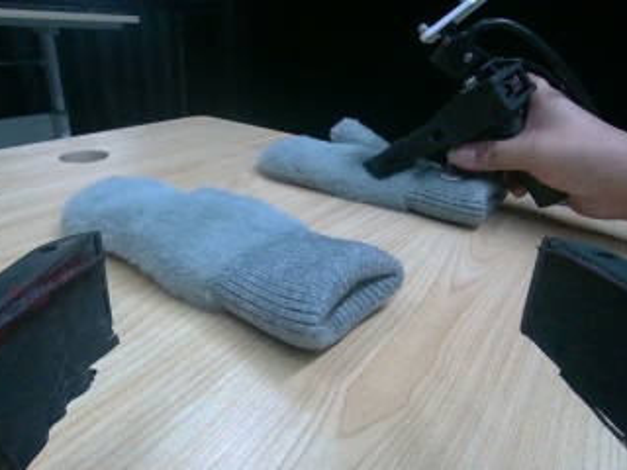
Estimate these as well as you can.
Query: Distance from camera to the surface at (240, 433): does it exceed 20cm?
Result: no
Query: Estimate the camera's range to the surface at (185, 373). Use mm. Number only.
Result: 176
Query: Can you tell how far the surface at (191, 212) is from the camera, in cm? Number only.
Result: 26
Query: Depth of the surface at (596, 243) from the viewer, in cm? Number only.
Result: 33
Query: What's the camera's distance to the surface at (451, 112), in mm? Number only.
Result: 317
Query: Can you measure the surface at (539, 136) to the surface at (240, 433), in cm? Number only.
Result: 28
